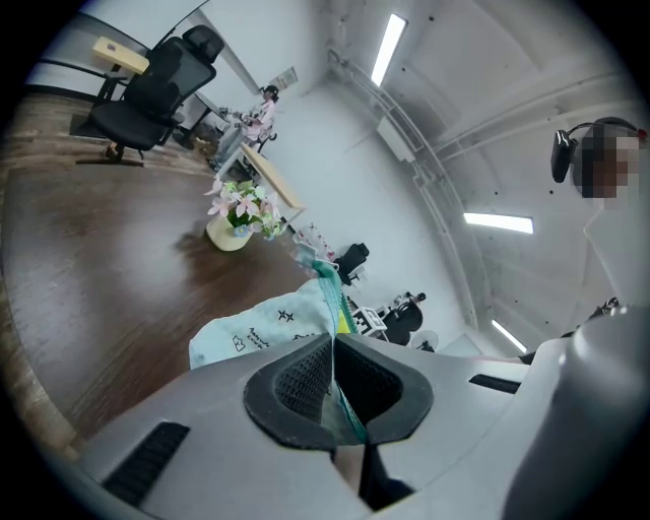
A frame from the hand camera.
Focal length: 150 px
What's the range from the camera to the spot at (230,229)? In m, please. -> about 0.353m
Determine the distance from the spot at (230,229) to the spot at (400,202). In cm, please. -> about 363.4cm
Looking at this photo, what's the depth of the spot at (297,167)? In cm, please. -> about 307.7cm
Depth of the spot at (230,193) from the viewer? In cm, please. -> about 32.6cm
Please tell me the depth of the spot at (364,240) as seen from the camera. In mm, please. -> about 3482mm
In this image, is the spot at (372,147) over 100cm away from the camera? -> yes
